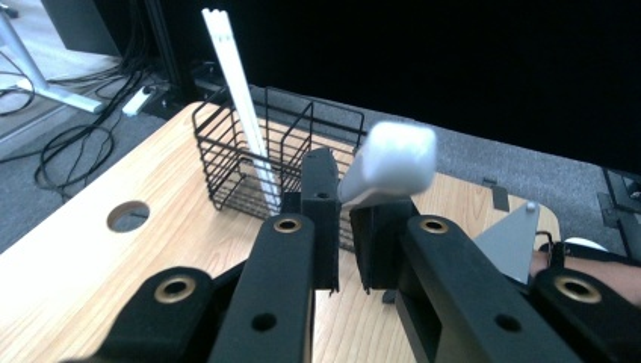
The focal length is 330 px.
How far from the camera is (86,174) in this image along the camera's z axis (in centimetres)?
129.3

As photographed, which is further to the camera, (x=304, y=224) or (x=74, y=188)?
(x=74, y=188)

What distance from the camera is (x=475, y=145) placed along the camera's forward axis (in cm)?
154.8

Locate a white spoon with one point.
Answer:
(389, 162)

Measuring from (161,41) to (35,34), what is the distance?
1370 millimetres

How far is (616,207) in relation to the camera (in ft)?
4.322

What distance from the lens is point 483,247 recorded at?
248mm

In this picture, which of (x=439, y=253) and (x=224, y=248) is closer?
(x=439, y=253)

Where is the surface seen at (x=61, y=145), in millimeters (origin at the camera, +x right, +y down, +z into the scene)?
(-1108, -153, 1391)

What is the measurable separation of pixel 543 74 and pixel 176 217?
42.46 inches

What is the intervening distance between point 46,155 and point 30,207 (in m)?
0.294

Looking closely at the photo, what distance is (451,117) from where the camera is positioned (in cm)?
115.2

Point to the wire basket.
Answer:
(250,162)

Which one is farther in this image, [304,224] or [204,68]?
[204,68]

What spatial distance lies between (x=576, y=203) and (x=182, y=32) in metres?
1.795

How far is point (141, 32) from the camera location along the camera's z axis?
155.9 cm

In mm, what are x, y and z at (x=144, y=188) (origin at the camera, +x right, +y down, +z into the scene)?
(-238, 9, 442)

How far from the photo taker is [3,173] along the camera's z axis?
1266 millimetres

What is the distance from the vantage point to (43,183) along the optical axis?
1.246 m
